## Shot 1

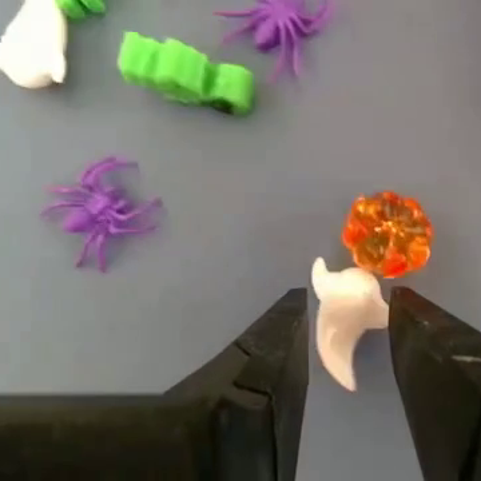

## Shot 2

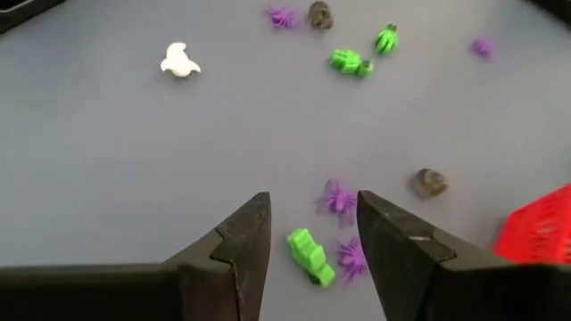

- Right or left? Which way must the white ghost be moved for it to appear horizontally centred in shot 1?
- Left
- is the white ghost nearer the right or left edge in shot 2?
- Left
